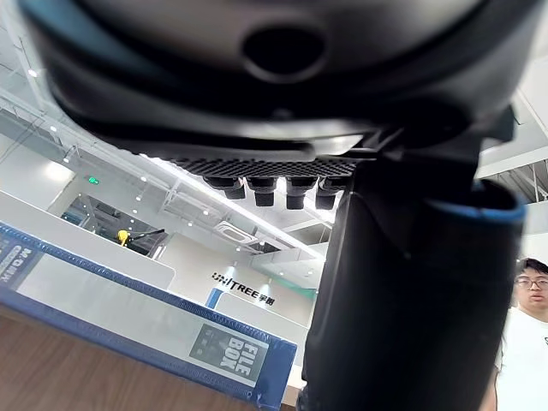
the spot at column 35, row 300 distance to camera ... 18.2 cm
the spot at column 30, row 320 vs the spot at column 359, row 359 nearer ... The spot at column 359, row 359
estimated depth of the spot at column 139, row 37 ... 3.8 cm
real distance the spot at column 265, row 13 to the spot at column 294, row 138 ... 2.1 cm
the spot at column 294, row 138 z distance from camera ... 5.3 cm
